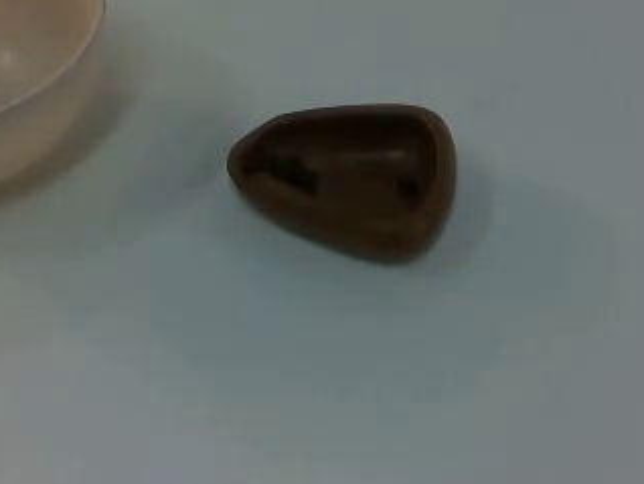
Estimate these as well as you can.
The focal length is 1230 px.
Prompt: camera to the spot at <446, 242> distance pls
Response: 50.7cm.

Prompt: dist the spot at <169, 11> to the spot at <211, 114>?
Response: 7.9cm.

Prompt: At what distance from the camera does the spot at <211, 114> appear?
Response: 55.8cm.

